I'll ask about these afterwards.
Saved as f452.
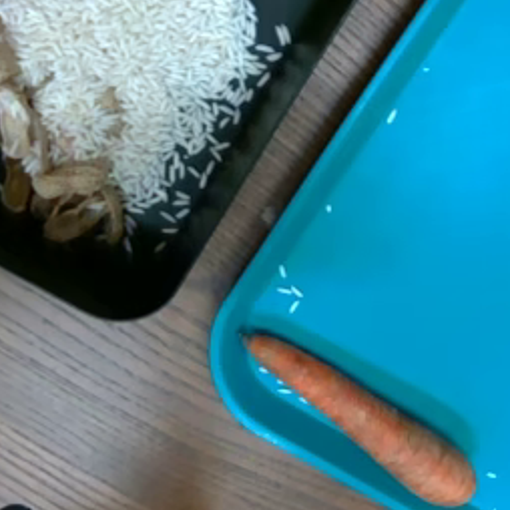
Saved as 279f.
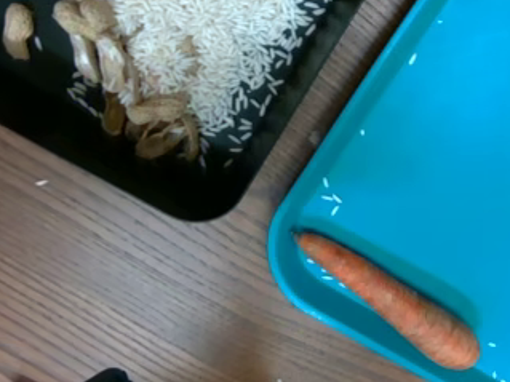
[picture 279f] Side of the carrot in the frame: right.
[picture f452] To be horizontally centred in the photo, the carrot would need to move left.
